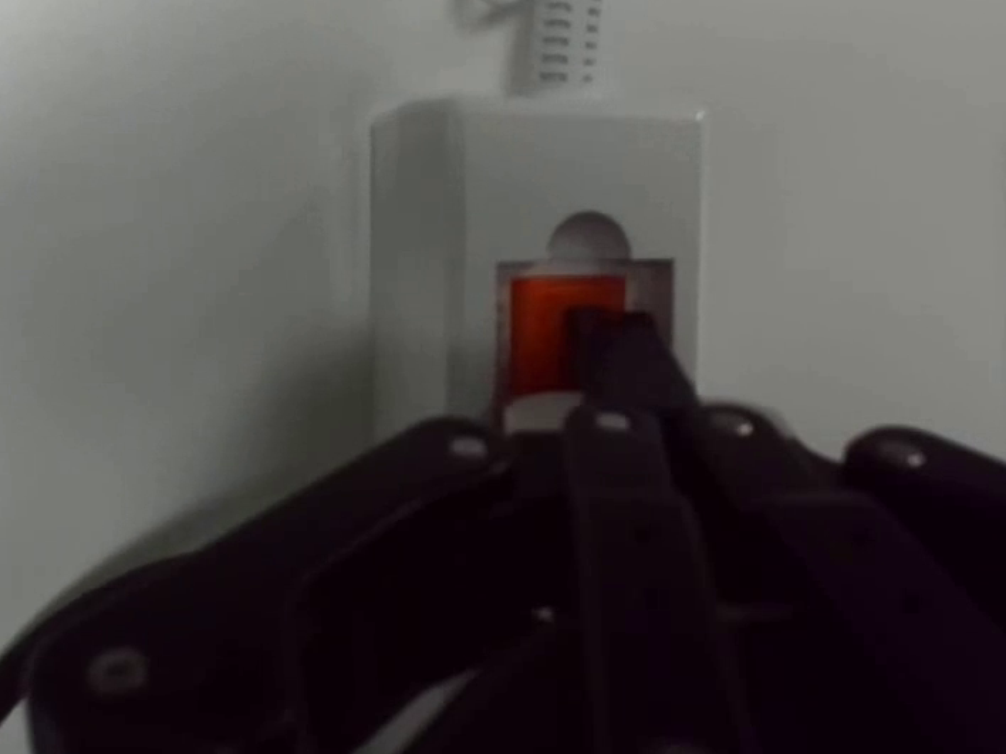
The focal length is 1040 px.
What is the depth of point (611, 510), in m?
0.10
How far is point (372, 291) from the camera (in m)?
0.20
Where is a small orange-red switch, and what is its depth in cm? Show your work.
Position in the image: (543, 296)
Endpoints: (566, 276), (566, 389)
Size in pixels = 389 - 276 = 113 px
Real size: about 1.9 cm
Distance from the camera = focal length * real size / size in pixels = 1040 * 1.9 / 113 = 17.5 cm
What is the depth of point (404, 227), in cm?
18.4
